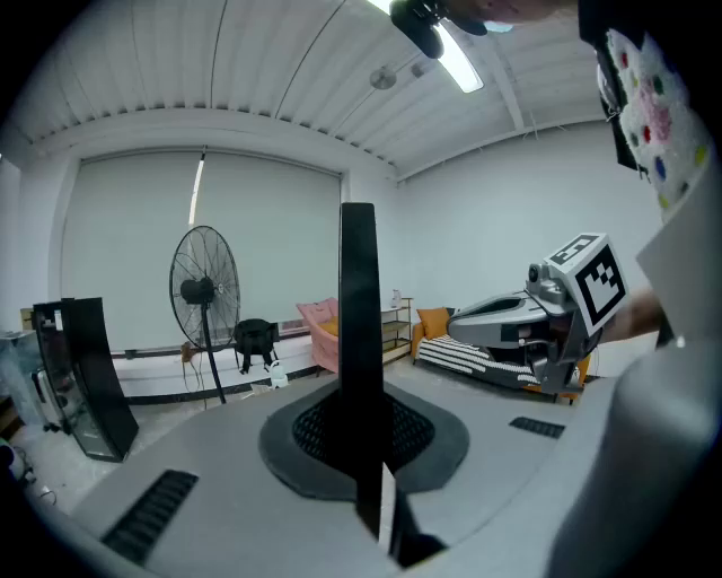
Query: Would you say pixel (451, 243) is behind pixel (239, 231), depth-wise, from the camera's view?
Result: yep
Query: Determine the distance from pixel (320, 207) to pixel (389, 326). Answer in feet. Leave out the unit.
Result: 5.8
Query: Less than 10 feet from the camera: is that where pixel (389, 326) is?
Result: yep
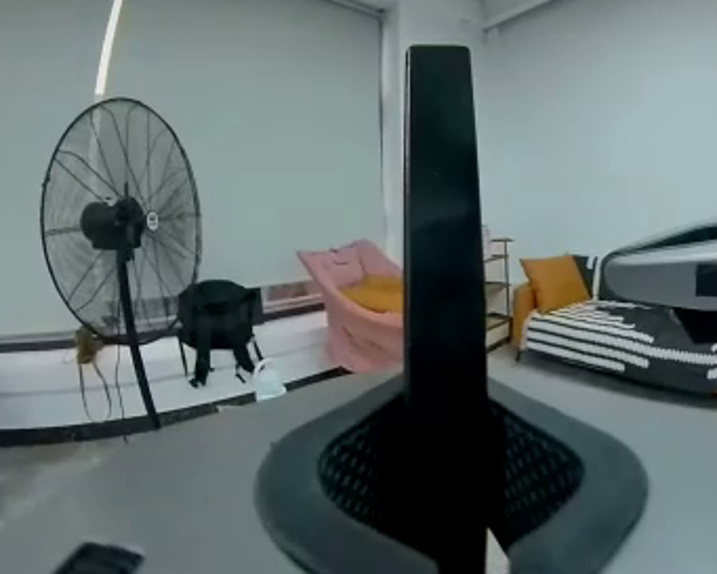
Query: Determine the distance from pixel (299, 49) to pixel (326, 308). Answer in feet. Leave out the unit.
Result: 5.3
Query: Less than 2 feet from the camera: is that where pixel (640, 387) is?
Result: nope
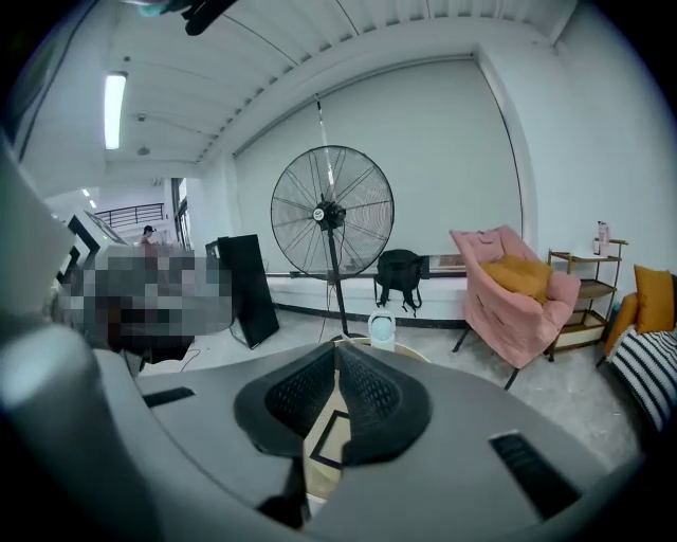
Query: Determine the distance from pixel (234, 132) to pixel (254, 213). Answer in feet. Leave out the unit.
Result: 4.3
Query: Less than 2 feet from the camera: is that where pixel (413, 337) is?
Result: nope
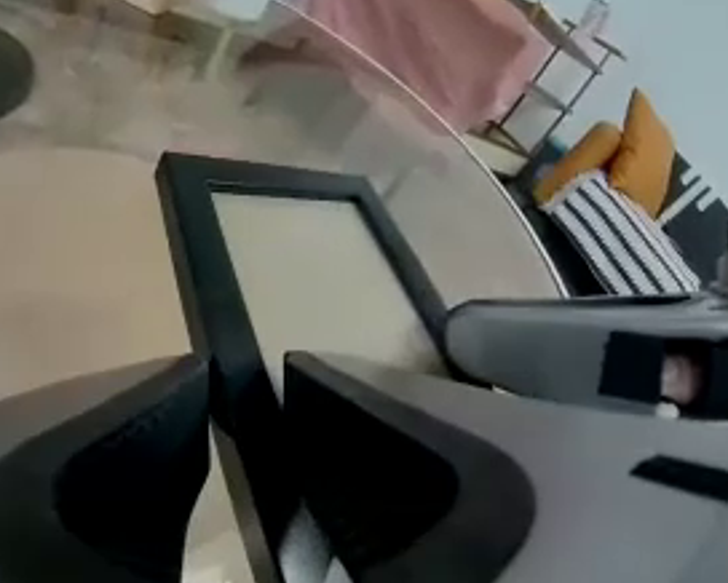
Query: Determine the distance from pixel (459, 84) to pixel (525, 199). Answer in feet. Leave out the unit.
Result: 3.2
Query: Less than 3.5 feet from the camera: is that where pixel (459, 84) is?
Result: yep
